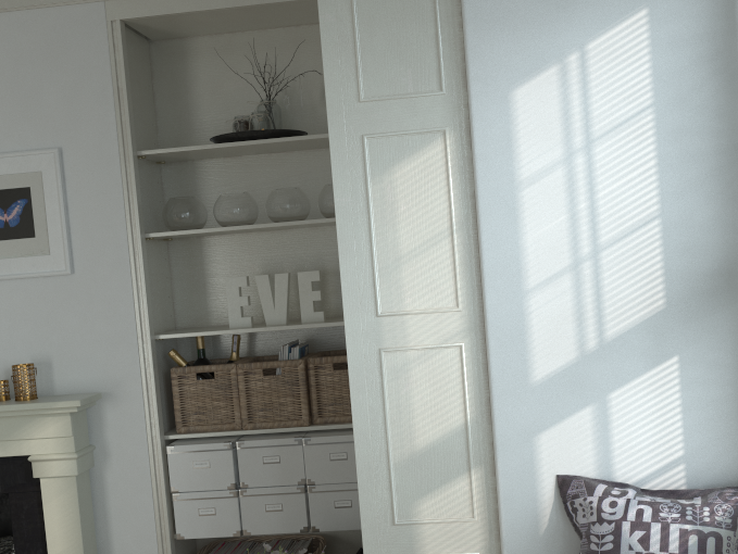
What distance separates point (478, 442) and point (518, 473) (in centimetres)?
14

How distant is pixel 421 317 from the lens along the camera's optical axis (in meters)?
2.74

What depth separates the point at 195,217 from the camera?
3.92 m

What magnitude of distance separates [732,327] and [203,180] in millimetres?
2390

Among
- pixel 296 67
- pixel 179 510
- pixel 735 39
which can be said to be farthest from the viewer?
pixel 296 67

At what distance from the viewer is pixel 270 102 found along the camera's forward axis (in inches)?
157

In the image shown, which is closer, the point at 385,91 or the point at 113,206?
the point at 385,91

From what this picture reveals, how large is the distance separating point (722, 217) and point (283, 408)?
1.93 meters

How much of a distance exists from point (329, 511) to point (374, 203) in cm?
151

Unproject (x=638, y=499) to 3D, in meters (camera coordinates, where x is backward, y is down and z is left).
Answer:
(-2.54, 0.60, -0.72)

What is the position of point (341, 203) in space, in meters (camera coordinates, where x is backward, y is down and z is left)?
(-2.76, -0.21, 0.08)

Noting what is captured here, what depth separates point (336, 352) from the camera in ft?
13.4

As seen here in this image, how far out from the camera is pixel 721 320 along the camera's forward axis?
2.60m

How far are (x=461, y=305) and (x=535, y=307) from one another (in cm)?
21

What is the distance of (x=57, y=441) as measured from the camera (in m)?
3.73

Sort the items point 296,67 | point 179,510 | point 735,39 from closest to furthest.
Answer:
point 735,39 < point 179,510 < point 296,67

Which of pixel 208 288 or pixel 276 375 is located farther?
pixel 208 288

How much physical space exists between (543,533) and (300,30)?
240 centimetres

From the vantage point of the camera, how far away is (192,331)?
154 inches

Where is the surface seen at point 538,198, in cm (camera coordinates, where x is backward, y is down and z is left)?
(-265, -22, -47)

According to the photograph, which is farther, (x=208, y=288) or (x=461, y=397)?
(x=208, y=288)

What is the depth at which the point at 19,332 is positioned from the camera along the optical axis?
3.90 metres

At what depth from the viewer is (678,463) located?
2623mm
